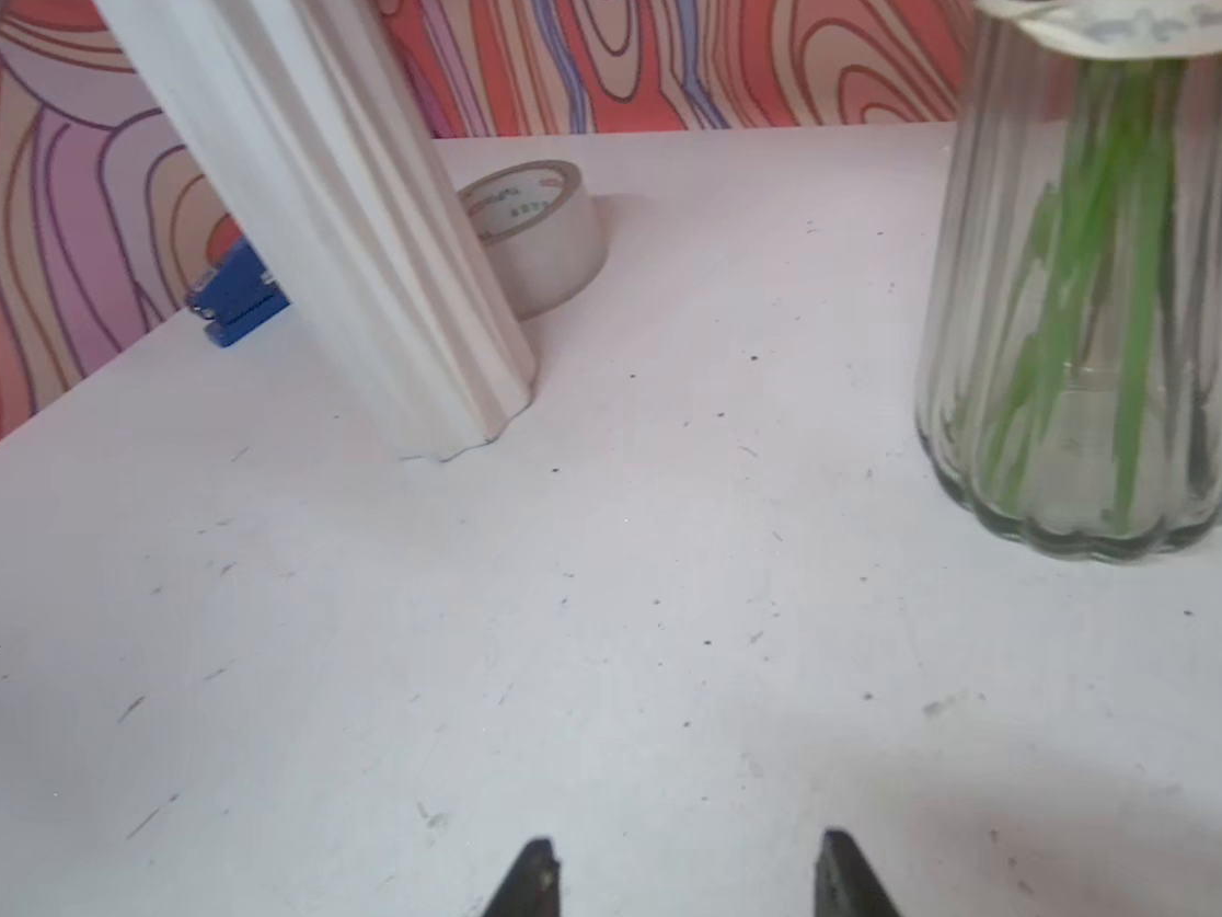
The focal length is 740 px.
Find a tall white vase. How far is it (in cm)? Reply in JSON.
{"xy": [235, 4], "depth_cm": 23.2}
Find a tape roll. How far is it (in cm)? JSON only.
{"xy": [549, 251], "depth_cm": 40.4}
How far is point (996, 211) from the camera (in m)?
0.185
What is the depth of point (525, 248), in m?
0.398
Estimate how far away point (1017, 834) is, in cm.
18.0
